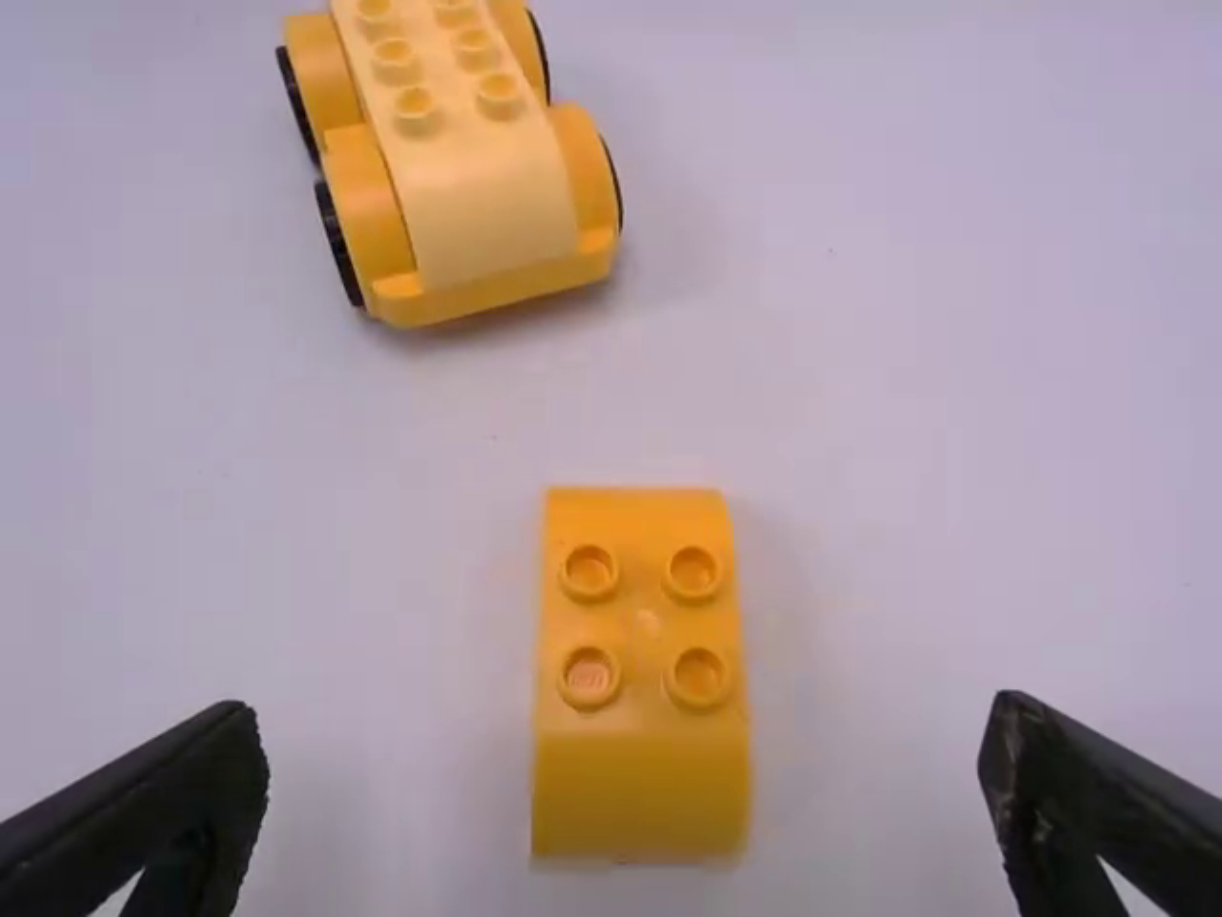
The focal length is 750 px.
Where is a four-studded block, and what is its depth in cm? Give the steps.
Pixel: (644, 673)
Endpoints: (641, 490), (641, 860)
Span in the image = 860 - 490 = 370 px
Actual span: about 5.7 cm
Distance from the camera = focal length * actual span / span in the image = 750 * 5.7 / 370 = 11.6 cm
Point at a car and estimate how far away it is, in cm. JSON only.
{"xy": [461, 155], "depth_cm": 13.9}
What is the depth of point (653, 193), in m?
0.19
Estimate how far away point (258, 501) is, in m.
0.14
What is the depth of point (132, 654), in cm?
12.9
